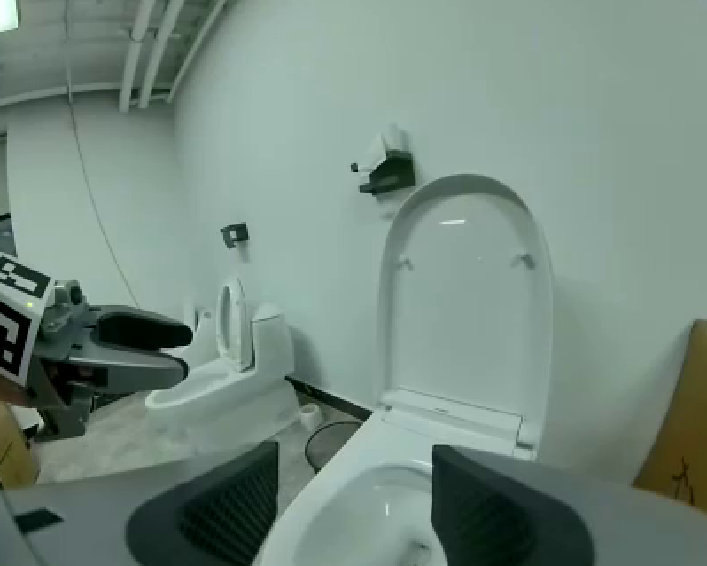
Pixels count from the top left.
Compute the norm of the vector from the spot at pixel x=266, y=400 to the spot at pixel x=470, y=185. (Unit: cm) About 125.6cm, straight-line.
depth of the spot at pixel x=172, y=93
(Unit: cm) About 191.2cm from the camera.
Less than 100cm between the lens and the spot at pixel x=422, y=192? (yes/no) yes
